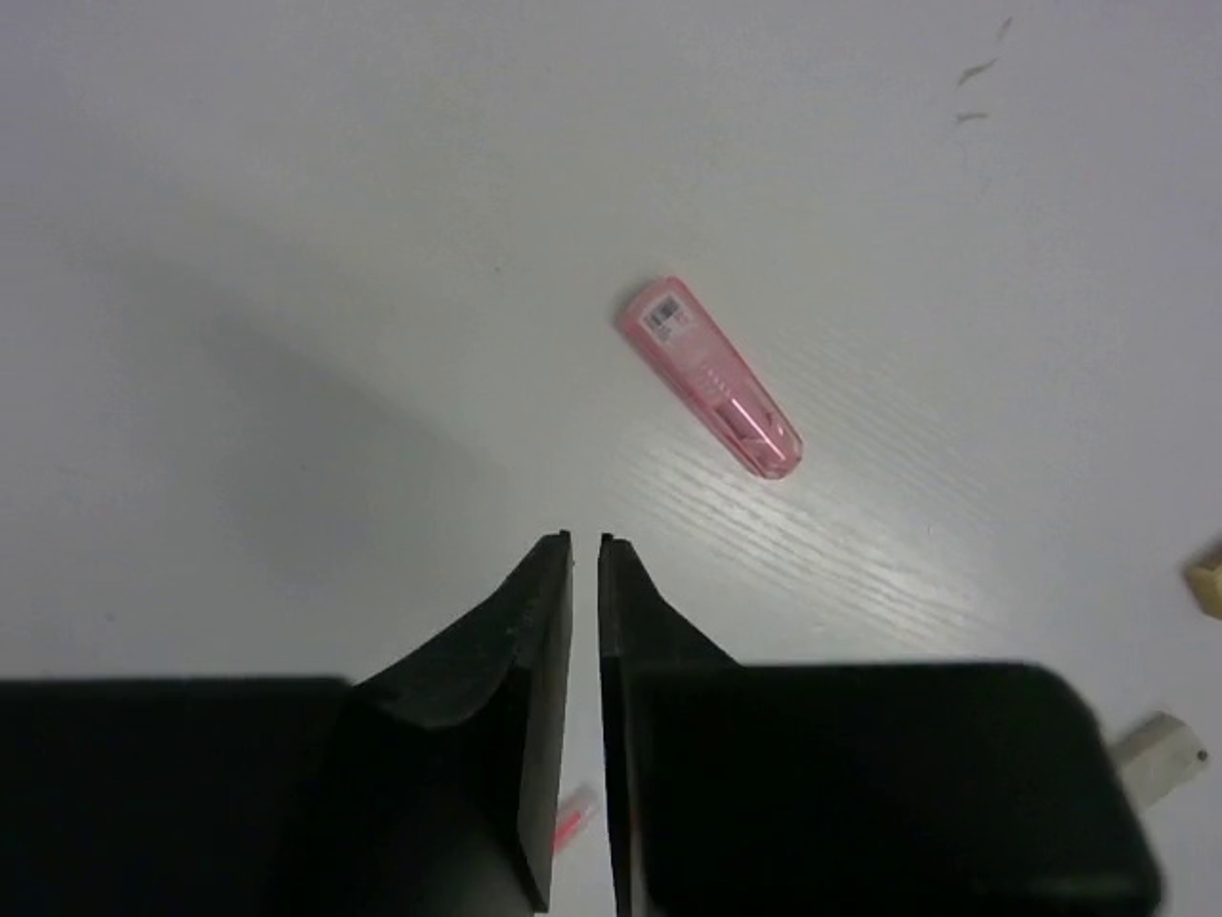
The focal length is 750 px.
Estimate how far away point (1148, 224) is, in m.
0.295
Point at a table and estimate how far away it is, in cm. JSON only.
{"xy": [287, 230], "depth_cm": 26.5}
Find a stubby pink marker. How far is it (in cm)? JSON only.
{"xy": [707, 377], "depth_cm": 26.8}
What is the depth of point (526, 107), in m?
0.271
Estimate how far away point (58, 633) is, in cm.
26.3
